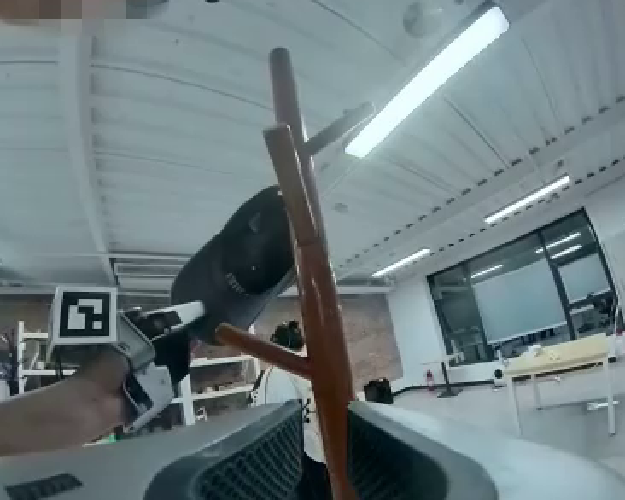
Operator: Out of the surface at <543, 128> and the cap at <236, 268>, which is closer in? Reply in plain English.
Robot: Looking at the surface at <543, 128> and the cap at <236, 268>, what sits nearer the lens is the cap at <236, 268>.
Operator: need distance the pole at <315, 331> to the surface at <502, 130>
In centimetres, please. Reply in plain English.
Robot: The segment joining the pole at <315, 331> and the surface at <502, 130> has a length of 287cm.
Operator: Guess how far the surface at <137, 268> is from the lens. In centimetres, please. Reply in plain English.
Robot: The surface at <137, 268> lies at roughly 296cm from the camera.
